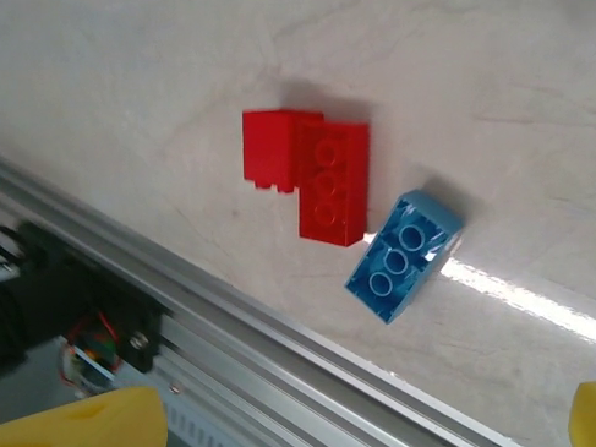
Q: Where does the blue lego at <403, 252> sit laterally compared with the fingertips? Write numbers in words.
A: Right: two centimetres
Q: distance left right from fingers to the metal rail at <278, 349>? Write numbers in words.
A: Left: six centimetres
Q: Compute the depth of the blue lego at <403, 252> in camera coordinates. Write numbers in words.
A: Twenty-four centimetres
